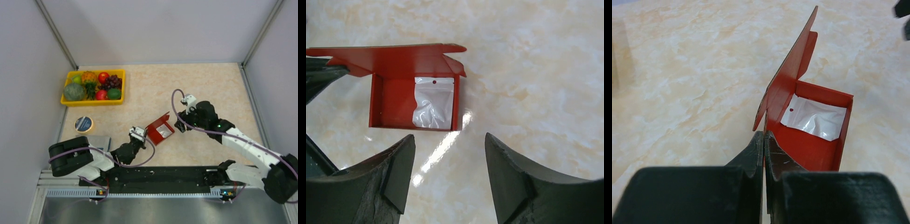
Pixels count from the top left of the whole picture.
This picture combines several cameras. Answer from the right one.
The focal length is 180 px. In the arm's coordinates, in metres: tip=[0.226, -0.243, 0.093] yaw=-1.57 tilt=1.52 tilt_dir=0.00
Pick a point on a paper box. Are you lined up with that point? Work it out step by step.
Paper box: at (800, 145)
Where the gripper would land if lowered straight down: (765, 170)
Gap right in the image ~ 0.044 m
Gap up in the image ~ 0.030 m
Image right, in the arm's axes = (cos(yaw), sin(yaw)) = (cos(-1.57), sin(-1.57)) = (0.001, -1.000)
Image up, in the arm's axes = (-sin(yaw), cos(yaw)) = (1.000, 0.001)
Move = gap right * image right + gap up * image up = 0.044 * (0.001, -1.000) + 0.030 * (1.000, 0.001) = (0.030, -0.044) m
Goal = tip + move = (0.226, -0.243) + (0.030, -0.044) = (0.256, -0.287) m
Length of the move = sqrt(0.030**2 + (-0.044)**2) = 0.053 m
Lined up (within 0.02 m)? 0.053 >= 0.02, so no
